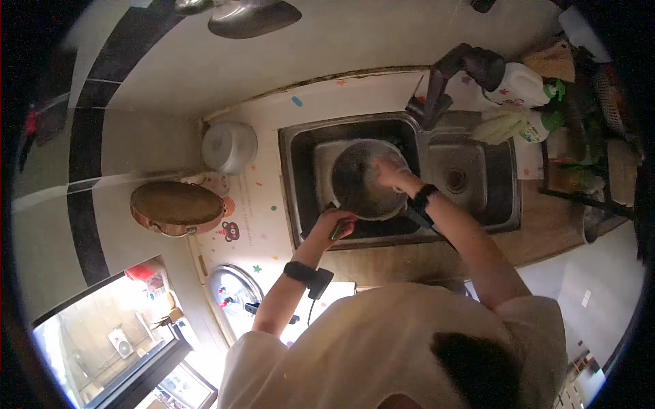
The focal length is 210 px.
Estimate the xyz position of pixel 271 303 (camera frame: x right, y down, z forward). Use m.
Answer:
(-0.116, 0.173, 0.369)

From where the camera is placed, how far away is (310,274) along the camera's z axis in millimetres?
425

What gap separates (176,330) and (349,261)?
773 millimetres

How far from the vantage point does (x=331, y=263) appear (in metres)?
0.582

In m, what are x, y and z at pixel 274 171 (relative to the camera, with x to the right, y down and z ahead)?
(-0.162, -0.119, 0.573)

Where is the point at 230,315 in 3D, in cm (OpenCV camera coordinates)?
(-41.8, 42.2, 72.5)

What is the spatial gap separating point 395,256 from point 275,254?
13.96 inches

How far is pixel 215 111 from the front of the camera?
530mm

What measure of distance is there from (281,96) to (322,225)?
380 millimetres

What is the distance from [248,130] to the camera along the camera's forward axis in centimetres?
54.0

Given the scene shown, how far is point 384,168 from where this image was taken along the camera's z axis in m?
0.501

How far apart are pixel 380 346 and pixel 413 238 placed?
0.368 metres

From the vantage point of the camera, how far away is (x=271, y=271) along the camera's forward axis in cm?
63.4

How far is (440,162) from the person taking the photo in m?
0.700

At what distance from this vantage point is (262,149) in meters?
0.564

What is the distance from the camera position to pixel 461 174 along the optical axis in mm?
681
